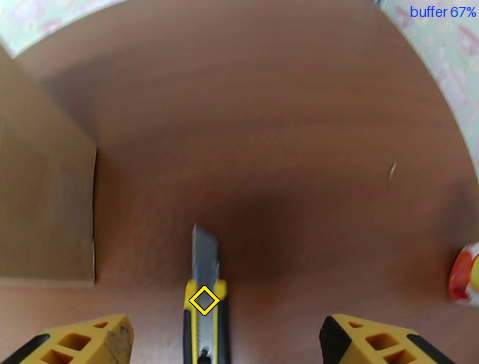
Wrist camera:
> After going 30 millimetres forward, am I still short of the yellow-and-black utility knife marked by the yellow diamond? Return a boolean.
True
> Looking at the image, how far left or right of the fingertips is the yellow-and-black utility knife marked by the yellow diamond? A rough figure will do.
22 millimetres to the left
